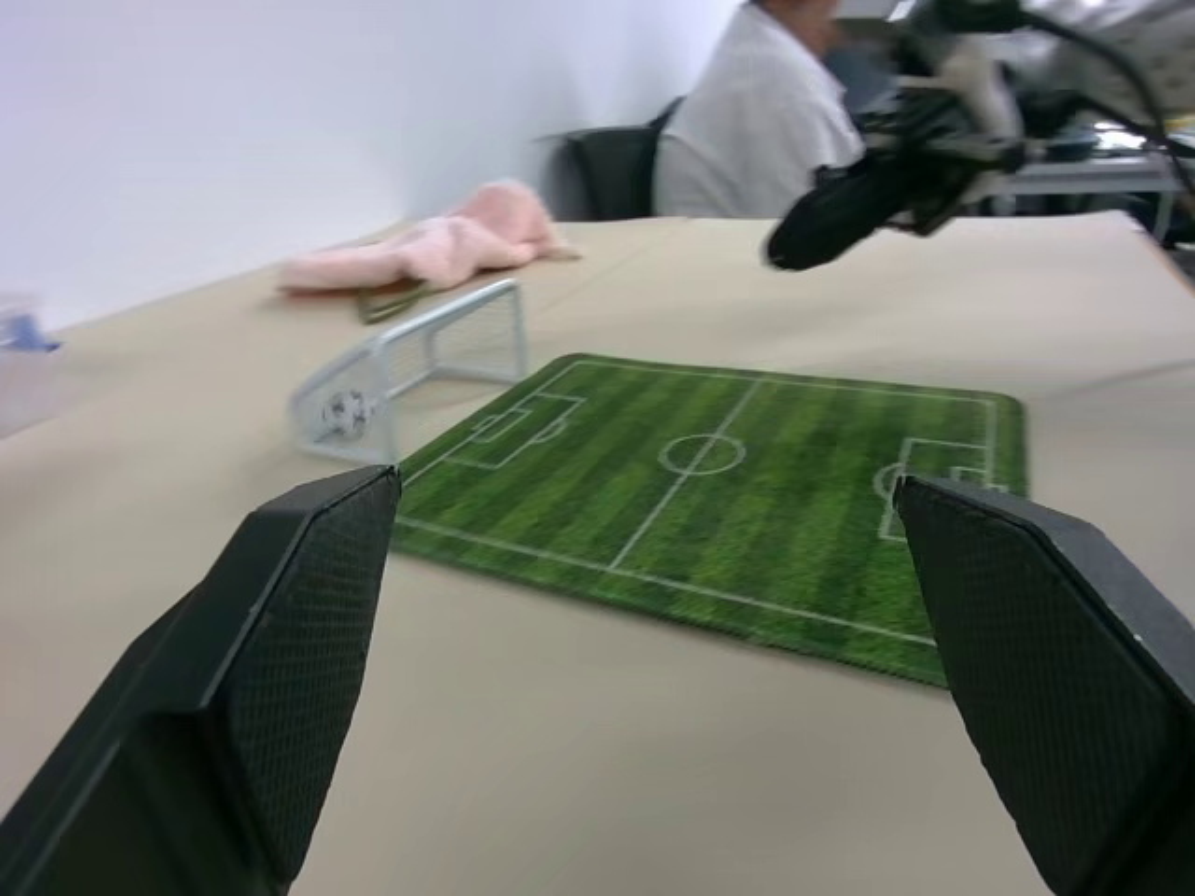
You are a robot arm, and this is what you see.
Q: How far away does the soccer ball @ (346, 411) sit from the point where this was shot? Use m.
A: About 0.340 metres from the camera.
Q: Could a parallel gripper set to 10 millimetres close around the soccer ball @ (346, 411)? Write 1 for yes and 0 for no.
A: 0
